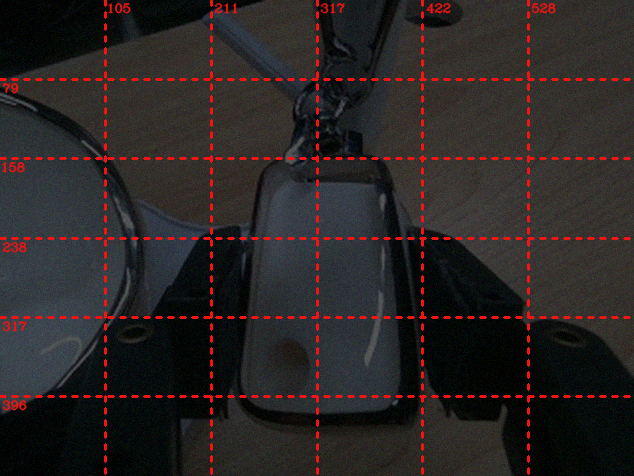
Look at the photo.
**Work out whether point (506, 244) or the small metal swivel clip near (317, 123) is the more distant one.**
point (506, 244)

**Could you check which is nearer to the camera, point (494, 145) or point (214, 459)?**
point (214, 459)

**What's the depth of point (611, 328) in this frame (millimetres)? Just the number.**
197

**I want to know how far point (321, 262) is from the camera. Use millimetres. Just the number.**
93

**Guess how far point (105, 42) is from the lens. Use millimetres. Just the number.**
1507

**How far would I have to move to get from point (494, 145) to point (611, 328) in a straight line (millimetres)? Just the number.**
116

